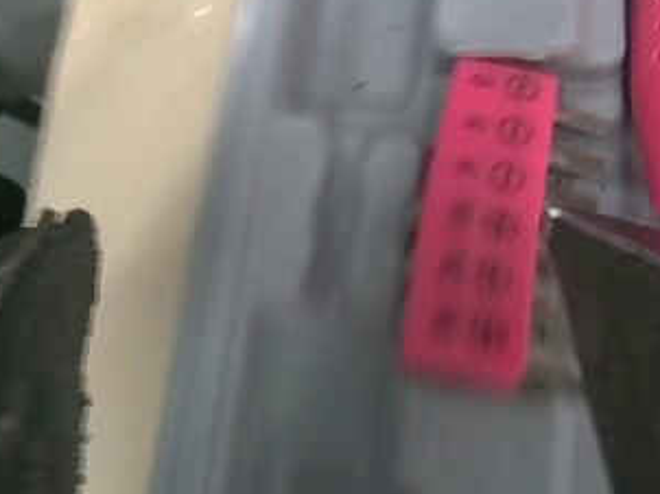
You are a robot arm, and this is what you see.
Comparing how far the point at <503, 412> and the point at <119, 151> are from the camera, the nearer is the point at <503, 412>.
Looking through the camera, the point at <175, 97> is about 15.8 centimetres away.
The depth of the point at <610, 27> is 12.9 centimetres.
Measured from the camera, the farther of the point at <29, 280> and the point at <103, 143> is the point at <103, 143>.
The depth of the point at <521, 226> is 12.0 centimetres.
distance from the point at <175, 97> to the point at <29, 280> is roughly 8.6 centimetres
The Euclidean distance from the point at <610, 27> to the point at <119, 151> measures 8.8 centimetres.
